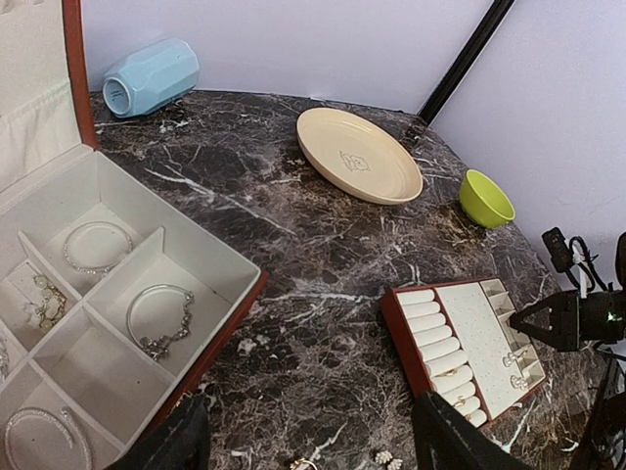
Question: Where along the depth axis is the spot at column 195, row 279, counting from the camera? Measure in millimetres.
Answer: 257mm.

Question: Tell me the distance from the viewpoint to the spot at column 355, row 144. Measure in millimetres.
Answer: 500mm.

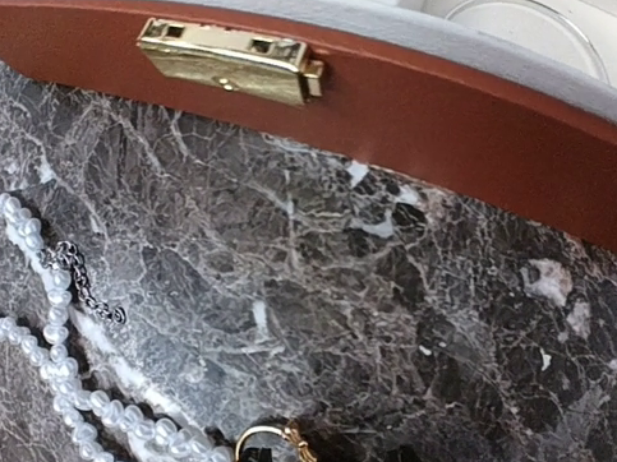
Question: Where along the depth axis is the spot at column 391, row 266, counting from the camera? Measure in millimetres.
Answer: 117mm.

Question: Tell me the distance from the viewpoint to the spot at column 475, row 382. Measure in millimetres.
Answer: 108mm.

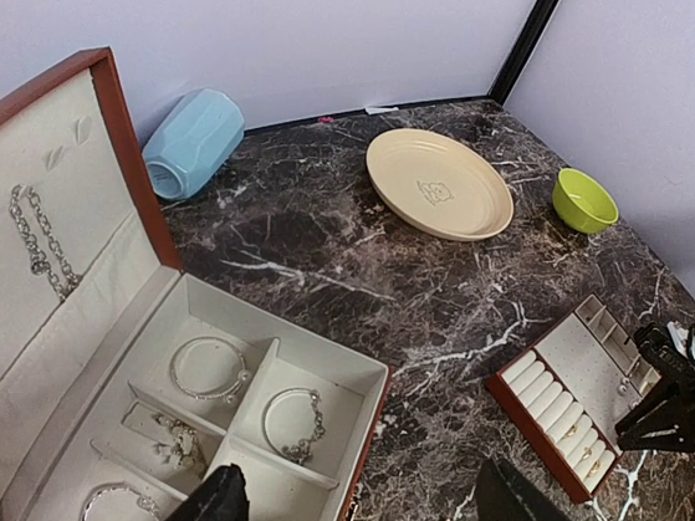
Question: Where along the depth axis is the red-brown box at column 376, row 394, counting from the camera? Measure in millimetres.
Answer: 289mm.

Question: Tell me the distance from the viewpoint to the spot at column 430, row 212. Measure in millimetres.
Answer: 503mm.

